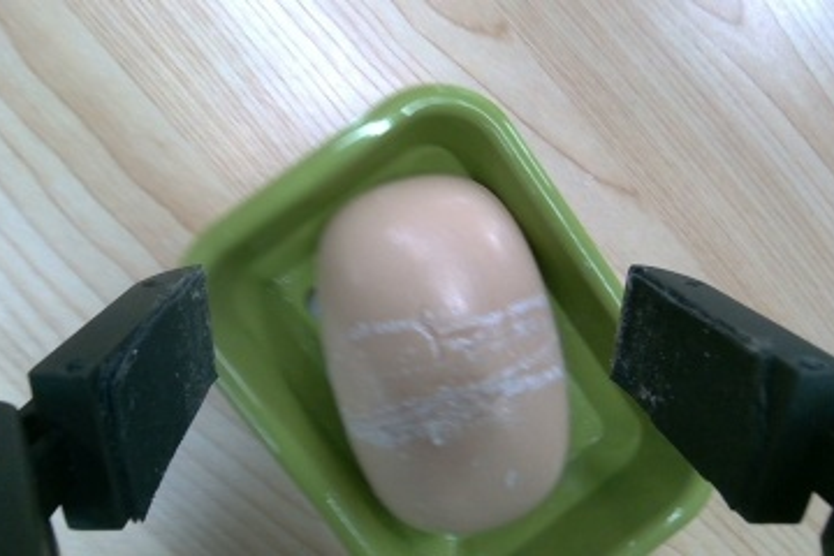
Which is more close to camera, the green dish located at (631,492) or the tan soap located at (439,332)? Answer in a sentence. Weighing the green dish located at (631,492) against the tan soap located at (439,332) for camera distance, the nearer is the tan soap.
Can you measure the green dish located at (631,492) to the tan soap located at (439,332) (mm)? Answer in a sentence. Measured point to point, the green dish located at (631,492) and the tan soap located at (439,332) are 91 mm apart.
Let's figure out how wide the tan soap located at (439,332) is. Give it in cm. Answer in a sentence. From the image, the width of the tan soap located at (439,332) is estimated at 5.0 cm.
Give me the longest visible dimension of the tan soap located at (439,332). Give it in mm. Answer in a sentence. The overall length of the tan soap located at (439,332) works out to 79 mm.
